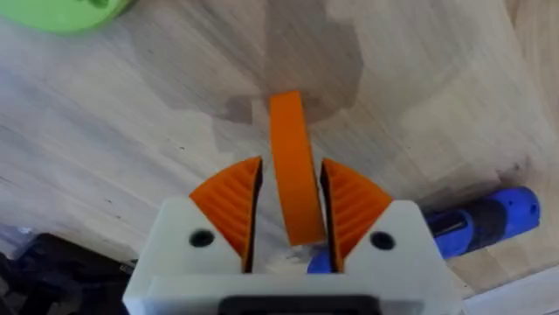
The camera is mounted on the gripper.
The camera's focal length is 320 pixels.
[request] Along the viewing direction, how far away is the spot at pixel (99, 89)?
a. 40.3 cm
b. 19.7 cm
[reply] b
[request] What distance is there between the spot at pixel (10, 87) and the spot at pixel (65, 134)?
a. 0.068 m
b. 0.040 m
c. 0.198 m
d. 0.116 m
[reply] b
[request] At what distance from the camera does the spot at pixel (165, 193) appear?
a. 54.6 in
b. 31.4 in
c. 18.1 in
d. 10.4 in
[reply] d
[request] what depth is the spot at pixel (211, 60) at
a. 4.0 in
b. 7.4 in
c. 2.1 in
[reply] b
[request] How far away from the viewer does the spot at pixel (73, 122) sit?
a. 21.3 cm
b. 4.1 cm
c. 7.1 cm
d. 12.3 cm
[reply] a
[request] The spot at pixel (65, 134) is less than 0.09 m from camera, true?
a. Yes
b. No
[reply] b
